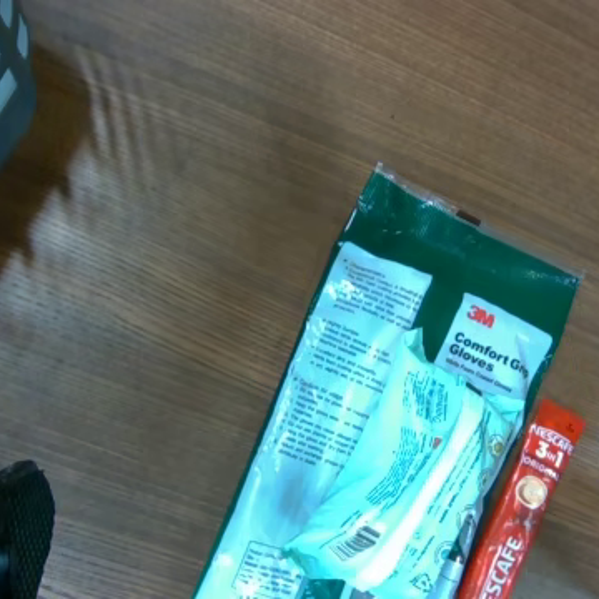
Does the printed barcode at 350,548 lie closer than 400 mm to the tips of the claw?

Yes.

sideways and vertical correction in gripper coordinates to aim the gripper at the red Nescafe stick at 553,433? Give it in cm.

11.0 cm to the right, 12.8 cm down.

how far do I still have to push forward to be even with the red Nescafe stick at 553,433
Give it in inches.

6.6 in.

